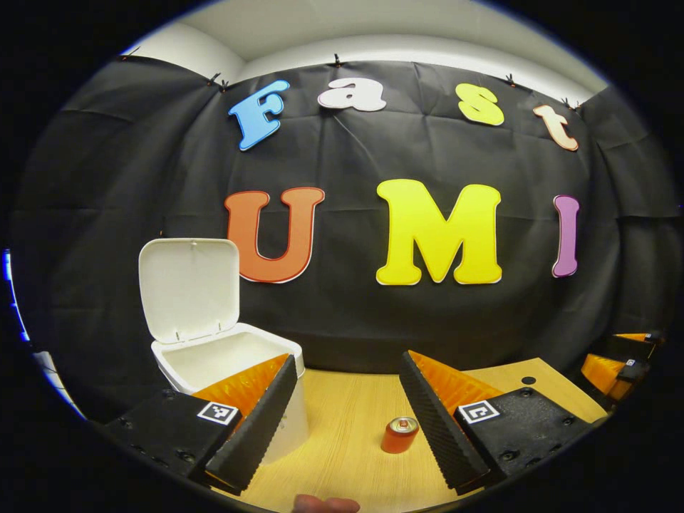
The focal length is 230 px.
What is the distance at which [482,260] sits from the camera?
0.50 m

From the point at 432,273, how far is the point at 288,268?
371 mm

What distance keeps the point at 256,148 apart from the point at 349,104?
0.34 metres

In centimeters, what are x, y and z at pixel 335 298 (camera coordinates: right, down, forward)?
(-1.8, 12.3, 57.4)

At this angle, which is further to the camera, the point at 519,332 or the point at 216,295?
the point at 519,332

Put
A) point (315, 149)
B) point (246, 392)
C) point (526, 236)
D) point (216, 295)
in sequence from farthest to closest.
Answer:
point (315, 149) > point (526, 236) > point (216, 295) > point (246, 392)

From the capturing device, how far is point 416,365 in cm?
11.5

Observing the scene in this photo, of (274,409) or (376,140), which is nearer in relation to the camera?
(274,409)

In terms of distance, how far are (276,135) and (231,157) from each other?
0.18 metres

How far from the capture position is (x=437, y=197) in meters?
0.53

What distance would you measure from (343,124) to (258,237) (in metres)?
0.46

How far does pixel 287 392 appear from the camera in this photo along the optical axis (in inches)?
4.43

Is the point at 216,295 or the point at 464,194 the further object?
the point at 464,194

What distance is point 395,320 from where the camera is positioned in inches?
21.55

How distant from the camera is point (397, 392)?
49.7 cm

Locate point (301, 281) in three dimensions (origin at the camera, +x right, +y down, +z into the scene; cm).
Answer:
(-10.7, 7.5, 59.1)

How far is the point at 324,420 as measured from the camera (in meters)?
0.39

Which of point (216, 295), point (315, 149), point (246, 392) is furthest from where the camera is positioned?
point (315, 149)

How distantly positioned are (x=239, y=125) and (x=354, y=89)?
435mm

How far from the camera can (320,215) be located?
585mm

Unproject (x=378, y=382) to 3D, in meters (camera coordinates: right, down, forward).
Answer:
(0.101, 0.413, 0.557)

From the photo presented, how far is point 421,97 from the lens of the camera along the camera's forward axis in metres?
0.53

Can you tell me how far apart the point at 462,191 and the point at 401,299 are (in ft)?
1.17
